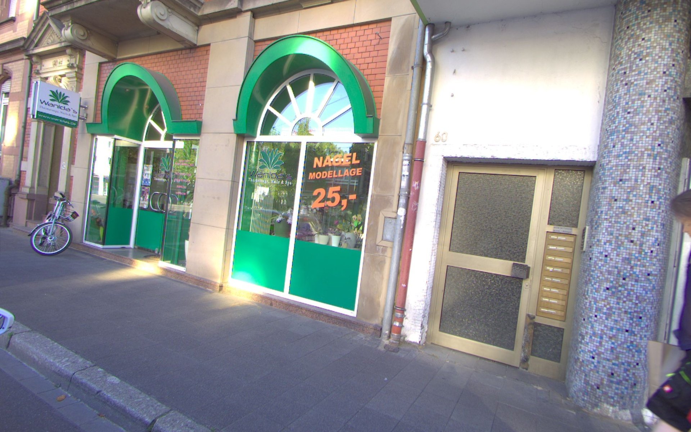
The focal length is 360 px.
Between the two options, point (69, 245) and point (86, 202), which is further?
point (86, 202)

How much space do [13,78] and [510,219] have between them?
43.0 ft

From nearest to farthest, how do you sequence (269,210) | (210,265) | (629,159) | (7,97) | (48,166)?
(629,159) → (210,265) → (269,210) → (48,166) → (7,97)

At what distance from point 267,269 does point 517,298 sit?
337cm

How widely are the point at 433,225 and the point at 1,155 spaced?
12.6 metres

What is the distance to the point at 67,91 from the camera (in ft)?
27.5

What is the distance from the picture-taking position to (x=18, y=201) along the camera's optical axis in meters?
9.24

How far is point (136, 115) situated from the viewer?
7411 millimetres

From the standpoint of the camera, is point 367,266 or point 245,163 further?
point 245,163

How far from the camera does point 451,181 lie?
4.41 m

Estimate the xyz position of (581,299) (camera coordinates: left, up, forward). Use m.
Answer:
(-2.33, -0.71, 3.54)

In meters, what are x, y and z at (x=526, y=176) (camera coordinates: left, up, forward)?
(-2.00, 0.52, 3.95)

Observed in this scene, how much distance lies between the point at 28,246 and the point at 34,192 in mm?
2305

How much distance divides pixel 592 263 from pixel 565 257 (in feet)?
0.94

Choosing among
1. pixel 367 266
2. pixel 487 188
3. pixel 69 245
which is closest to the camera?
pixel 487 188

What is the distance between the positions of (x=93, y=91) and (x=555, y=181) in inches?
348

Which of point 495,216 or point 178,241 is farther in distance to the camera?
point 178,241

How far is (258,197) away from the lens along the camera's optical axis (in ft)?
19.5

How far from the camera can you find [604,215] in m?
3.18

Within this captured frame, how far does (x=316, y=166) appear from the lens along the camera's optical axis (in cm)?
501

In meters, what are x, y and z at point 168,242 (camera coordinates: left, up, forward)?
(3.28, -0.29, 6.50)

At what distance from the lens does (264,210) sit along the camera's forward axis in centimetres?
607

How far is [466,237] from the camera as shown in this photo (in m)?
4.31
